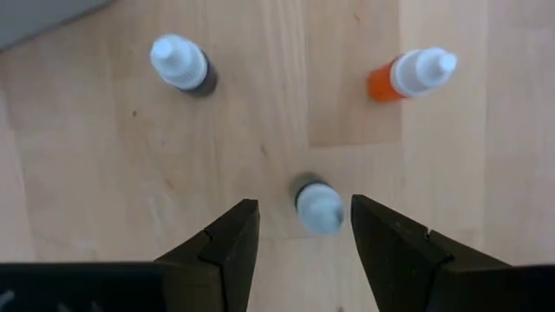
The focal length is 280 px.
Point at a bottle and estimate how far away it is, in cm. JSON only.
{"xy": [182, 64], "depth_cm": 9.5}
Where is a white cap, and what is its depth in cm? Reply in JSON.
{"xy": [318, 199], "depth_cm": 10.5}
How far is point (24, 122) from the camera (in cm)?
13.2
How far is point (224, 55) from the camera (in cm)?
13.6
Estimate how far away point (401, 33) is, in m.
0.140
